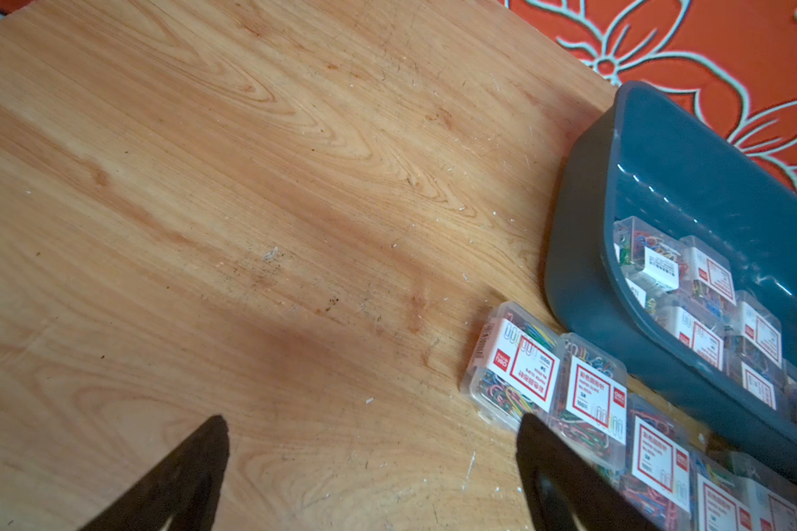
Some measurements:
[request] What's the hand-relative offset to the dark teal plastic tray at (589,242)?
1: right: 14.4 cm; up: 0.8 cm; forward: 12.0 cm
2: left: 14.4 cm; up: 0.8 cm; forward: 12.0 cm
[reply] 1
